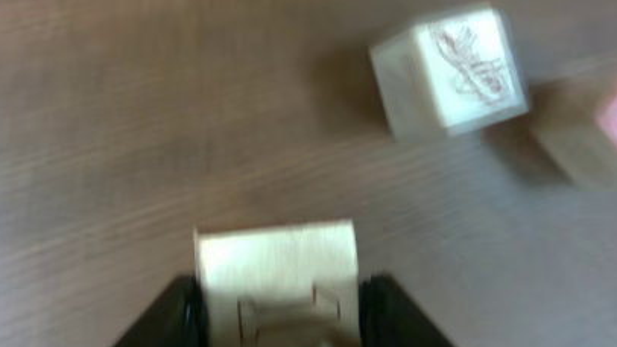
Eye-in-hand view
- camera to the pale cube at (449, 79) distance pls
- Approx. 5.8 inches
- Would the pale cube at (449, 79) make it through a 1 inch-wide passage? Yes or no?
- No
